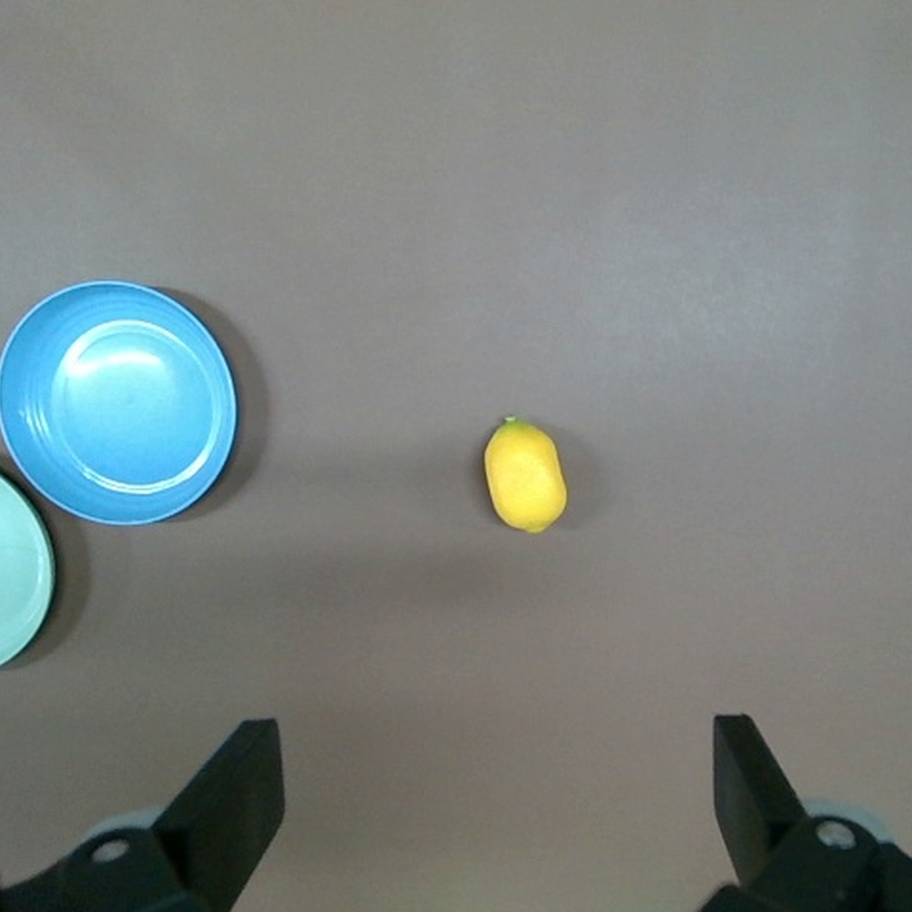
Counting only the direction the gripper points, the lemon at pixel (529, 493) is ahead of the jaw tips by 38.7 centimetres.
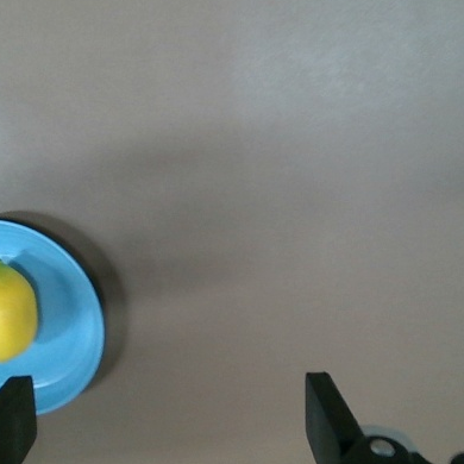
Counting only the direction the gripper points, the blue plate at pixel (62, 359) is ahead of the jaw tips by 27.1 centimetres.
